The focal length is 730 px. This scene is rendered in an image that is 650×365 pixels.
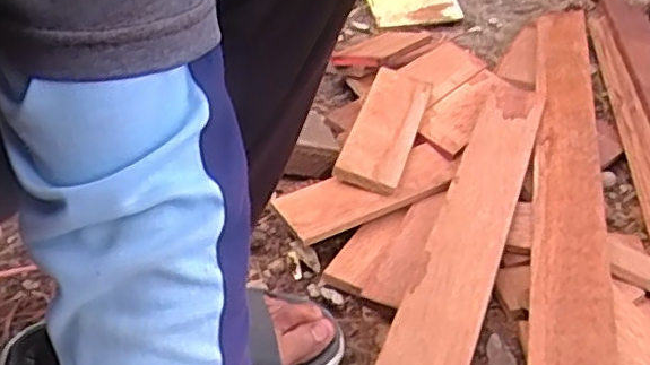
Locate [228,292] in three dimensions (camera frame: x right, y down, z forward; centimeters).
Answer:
(-3.7, 4.3, 28.1)

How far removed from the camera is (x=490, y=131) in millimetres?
816

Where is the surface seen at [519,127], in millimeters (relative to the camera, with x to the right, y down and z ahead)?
(218, -62, 820)

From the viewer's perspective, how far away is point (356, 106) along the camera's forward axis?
2.820 feet

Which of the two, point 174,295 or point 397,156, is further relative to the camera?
point 397,156

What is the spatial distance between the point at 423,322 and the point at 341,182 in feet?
0.662

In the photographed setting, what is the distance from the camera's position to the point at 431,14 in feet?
3.616

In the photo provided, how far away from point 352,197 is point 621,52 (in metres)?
0.497

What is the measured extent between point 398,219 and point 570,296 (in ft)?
0.646

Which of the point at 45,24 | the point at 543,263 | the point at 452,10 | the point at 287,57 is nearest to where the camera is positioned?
the point at 45,24

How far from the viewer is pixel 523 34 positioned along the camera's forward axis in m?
1.065

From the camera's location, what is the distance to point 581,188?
72.0 cm

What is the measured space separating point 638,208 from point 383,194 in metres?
0.277

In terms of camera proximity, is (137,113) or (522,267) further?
(522,267)

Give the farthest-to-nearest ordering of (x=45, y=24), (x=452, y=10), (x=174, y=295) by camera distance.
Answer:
(x=452, y=10), (x=174, y=295), (x=45, y=24)

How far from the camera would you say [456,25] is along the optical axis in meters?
1.090

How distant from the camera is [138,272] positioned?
0.272m

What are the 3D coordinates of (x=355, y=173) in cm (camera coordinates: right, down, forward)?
(3.0, -0.9, 72.4)

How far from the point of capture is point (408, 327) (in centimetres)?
56.9

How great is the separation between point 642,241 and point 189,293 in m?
0.585

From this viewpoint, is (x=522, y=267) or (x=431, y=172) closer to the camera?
(x=522, y=267)

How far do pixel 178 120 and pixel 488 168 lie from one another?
53.8 centimetres

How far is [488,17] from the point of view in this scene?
1.145 m
